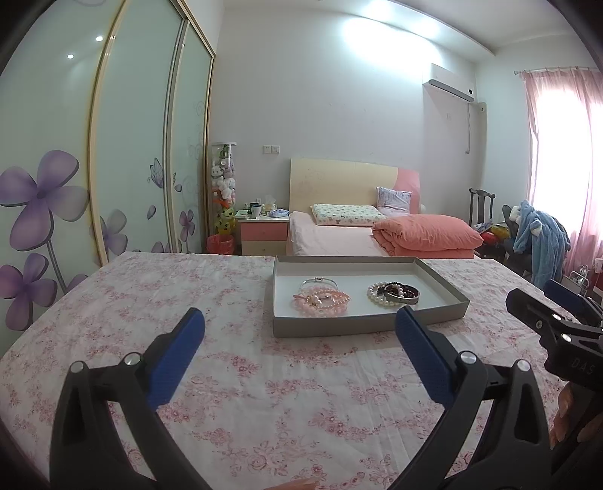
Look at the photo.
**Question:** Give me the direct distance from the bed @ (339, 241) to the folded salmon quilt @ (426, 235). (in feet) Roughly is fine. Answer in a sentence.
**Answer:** Going straight from the bed @ (339, 241) to the folded salmon quilt @ (426, 235) covers 2 feet.

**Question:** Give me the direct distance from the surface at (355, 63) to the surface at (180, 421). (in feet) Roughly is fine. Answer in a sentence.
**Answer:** Going straight from the surface at (355, 63) to the surface at (180, 421) covers 10 feet.

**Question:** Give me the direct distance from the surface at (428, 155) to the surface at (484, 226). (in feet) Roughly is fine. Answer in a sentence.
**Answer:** Going straight from the surface at (428, 155) to the surface at (484, 226) covers 4 feet.

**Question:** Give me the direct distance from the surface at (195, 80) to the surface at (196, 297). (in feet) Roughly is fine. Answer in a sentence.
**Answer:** Going straight from the surface at (195, 80) to the surface at (196, 297) covers 7 feet.

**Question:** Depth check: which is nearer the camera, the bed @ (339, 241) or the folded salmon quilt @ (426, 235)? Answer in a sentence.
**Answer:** The nearer to the camera, of the bed @ (339, 241) and the folded salmon quilt @ (426, 235), is the folded salmon quilt.

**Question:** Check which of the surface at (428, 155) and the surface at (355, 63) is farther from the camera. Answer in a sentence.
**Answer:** Of the surface at (428, 155) and the surface at (355, 63), the one with the larger depth is the surface at (428, 155).

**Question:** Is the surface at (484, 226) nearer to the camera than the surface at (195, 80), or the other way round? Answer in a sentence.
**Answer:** Of the surface at (195, 80) and the surface at (484, 226), the one in front from the camera's view is the surface at (195, 80).

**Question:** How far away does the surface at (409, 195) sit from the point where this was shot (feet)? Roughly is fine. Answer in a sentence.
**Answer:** Measured from the camera, the surface at (409, 195) is 8 feet away.

